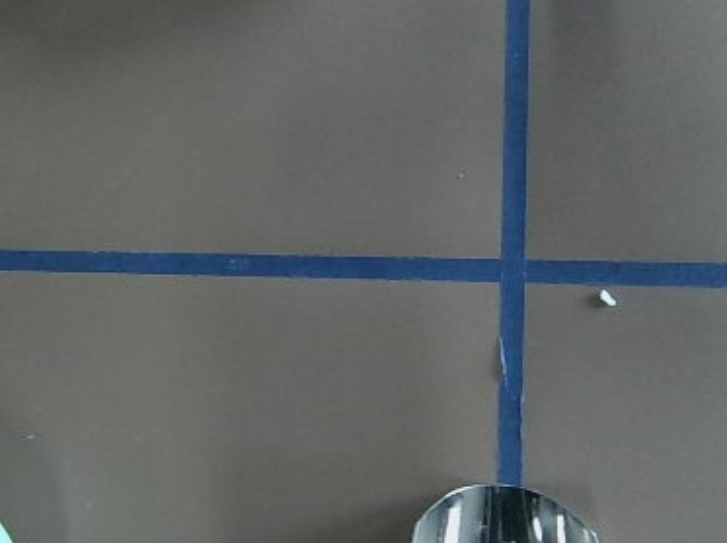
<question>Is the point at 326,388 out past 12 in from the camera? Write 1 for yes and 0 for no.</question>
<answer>1</answer>
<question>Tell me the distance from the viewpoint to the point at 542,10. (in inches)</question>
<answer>15.5 in</answer>
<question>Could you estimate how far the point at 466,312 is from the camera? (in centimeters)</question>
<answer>38.8 cm</answer>
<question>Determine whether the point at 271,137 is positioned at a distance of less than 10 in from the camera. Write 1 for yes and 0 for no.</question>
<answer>0</answer>
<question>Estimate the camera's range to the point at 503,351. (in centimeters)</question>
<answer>38.5 cm</answer>
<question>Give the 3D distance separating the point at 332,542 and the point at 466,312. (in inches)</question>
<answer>4.5 in</answer>
